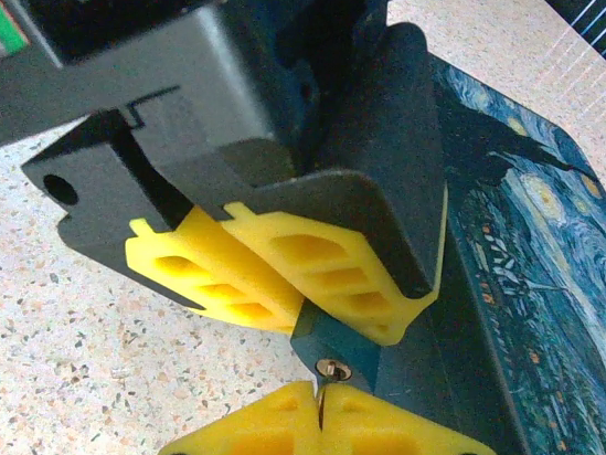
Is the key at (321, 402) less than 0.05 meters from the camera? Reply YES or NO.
NO.

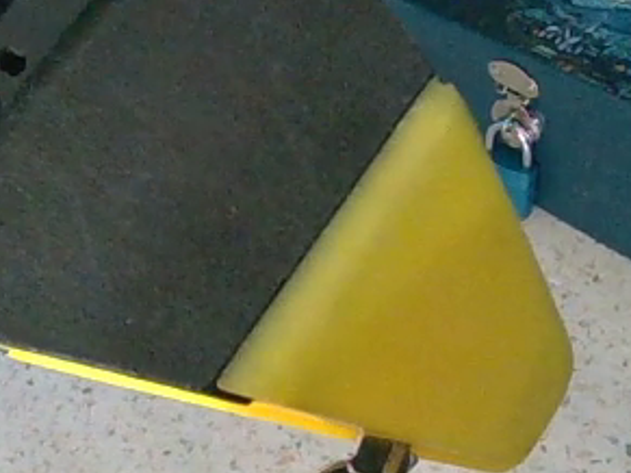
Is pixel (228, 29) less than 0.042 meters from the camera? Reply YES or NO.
NO.

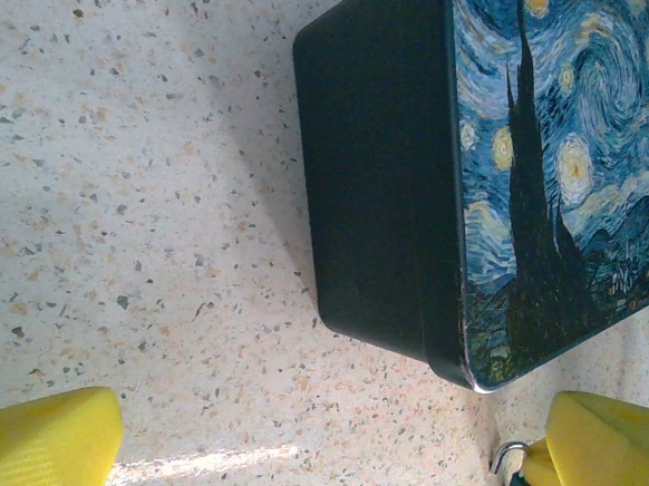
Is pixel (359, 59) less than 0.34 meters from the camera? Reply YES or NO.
YES.

